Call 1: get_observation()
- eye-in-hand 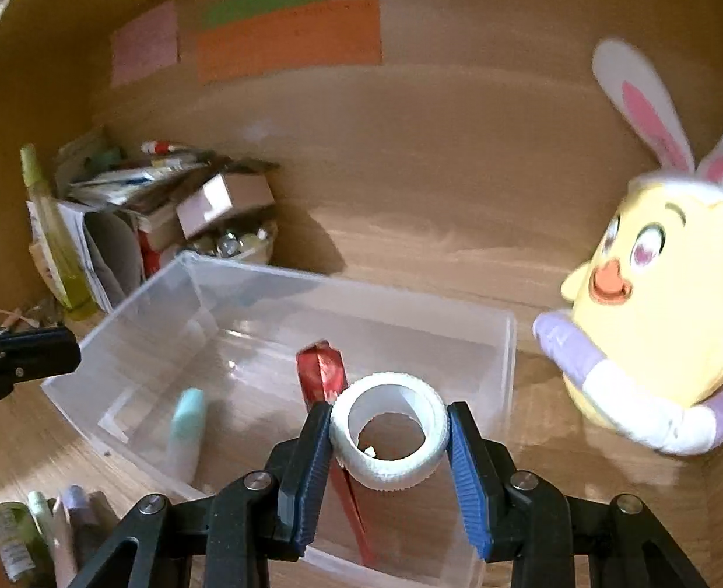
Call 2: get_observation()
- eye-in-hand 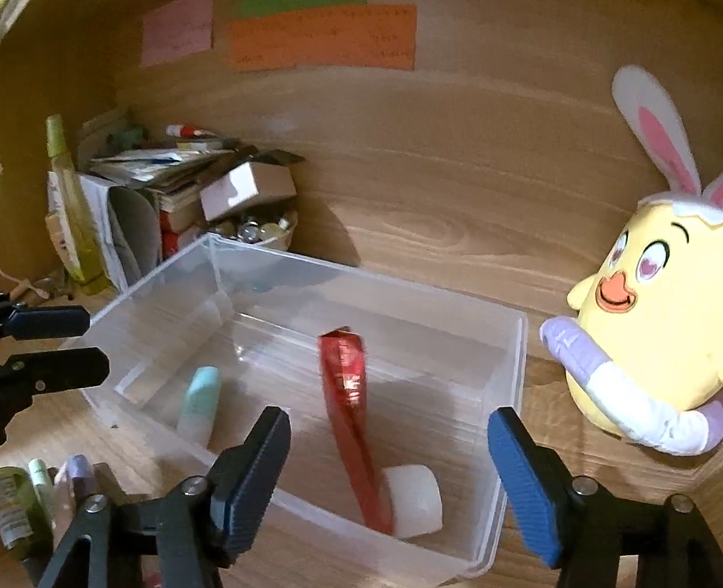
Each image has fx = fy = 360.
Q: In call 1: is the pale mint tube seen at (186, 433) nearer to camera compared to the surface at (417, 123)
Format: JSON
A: {"value": true}
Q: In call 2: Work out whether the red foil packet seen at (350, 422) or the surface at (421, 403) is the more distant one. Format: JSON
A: {"value": "surface at (421, 403)"}
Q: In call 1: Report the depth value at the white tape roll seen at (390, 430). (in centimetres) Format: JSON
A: {"value_cm": 22.6}
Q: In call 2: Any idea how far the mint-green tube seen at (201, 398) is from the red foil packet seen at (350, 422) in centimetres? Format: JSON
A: {"value_cm": 11.4}
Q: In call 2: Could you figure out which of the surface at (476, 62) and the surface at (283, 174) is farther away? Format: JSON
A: {"value": "surface at (283, 174)"}
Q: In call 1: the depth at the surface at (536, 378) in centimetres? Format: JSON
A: {"value_cm": 25.2}
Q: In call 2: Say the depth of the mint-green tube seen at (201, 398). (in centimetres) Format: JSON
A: {"value_cm": 22.0}
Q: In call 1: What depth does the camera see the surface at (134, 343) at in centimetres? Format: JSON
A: {"value_cm": 23.1}
